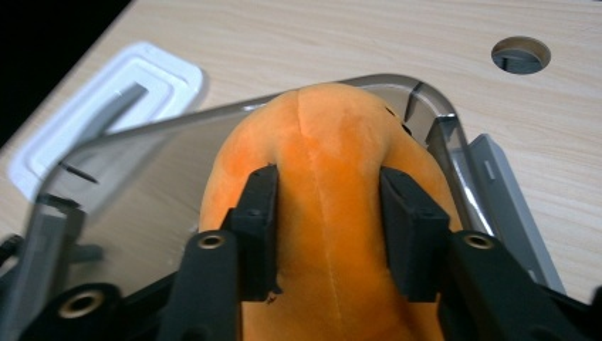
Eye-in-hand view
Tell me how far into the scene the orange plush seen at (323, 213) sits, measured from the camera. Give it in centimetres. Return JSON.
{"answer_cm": 8.9}
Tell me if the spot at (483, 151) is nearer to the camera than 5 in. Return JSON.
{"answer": false}
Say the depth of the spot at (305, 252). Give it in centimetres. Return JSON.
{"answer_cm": 8.9}
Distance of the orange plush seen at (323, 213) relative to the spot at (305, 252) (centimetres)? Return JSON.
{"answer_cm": 1.2}
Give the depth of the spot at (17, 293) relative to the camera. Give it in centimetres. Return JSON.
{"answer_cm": 16.9}
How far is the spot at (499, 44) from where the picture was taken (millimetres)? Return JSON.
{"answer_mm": 314}
